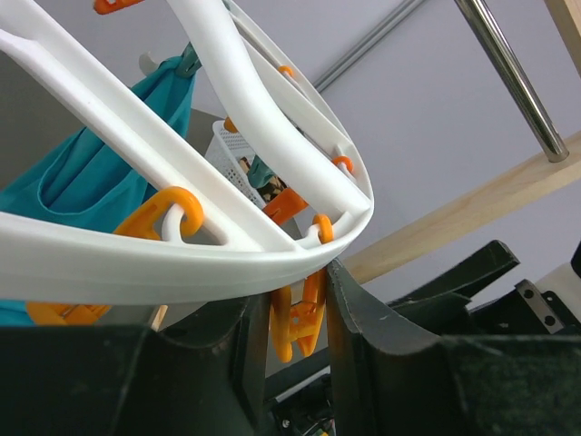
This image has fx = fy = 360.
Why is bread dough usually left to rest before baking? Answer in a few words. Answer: So the yeast makes it rise
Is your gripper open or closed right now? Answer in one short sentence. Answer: It is mostly closed, with the fingers close together around an orange clip.
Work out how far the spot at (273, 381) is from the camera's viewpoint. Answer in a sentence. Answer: The distance between the lens and the spot at (273, 381) is 69.1 centimeters.
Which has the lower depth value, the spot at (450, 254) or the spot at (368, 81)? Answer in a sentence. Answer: Of the spot at (368, 81) and the spot at (450, 254), the one nearer the lens is the spot at (450, 254).
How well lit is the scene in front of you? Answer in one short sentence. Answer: The scene is fairly well lit, with darker areas around the black gripper parts.
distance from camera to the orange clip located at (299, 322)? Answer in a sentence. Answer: The camera depth at the orange clip located at (299, 322) is 13.6 centimeters.
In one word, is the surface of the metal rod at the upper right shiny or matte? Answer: Shiny
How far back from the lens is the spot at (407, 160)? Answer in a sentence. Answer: Relative to the camera, the spot at (407, 160) sits at a depth of 91.3 centimeters.
